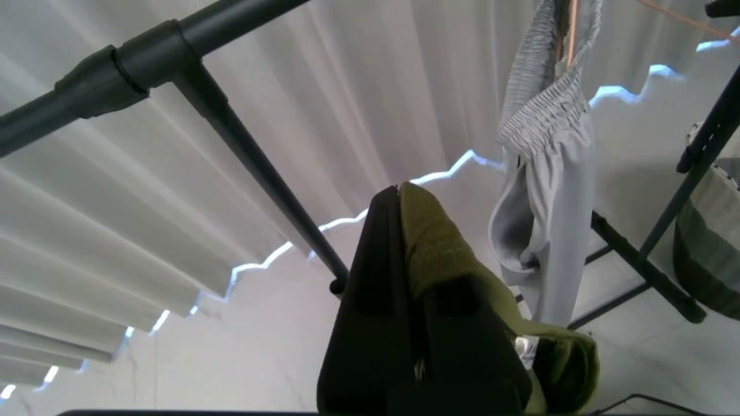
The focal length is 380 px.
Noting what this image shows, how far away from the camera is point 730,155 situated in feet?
2.972

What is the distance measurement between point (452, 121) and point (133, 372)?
154.8 centimetres

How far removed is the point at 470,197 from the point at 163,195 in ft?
3.475

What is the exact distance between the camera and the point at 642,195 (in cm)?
124.5

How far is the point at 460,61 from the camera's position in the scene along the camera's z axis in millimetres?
1161

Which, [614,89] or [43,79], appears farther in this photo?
[614,89]

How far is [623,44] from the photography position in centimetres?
132.5

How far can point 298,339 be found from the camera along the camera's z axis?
1327 mm

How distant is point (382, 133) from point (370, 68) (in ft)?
0.822

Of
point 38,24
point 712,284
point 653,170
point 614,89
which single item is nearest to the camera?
point 38,24

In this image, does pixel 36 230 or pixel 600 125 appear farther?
pixel 600 125

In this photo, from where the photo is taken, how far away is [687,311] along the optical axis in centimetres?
101.7

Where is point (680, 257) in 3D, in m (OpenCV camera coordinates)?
(0.865, 0.132, 1.024)

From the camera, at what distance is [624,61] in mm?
1382

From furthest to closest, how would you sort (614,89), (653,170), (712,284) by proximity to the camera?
(614,89) → (653,170) → (712,284)

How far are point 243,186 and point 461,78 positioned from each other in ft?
2.599

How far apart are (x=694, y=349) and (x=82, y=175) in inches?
66.07

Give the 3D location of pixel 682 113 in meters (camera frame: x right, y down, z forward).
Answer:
(1.168, -0.354, 1.372)

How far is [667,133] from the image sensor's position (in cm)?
134.6

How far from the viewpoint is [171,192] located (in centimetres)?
113.2

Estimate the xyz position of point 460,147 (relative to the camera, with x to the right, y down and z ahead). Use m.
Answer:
(0.370, -0.246, 1.482)

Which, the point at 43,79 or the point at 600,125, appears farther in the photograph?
the point at 600,125

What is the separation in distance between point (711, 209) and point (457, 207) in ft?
2.430
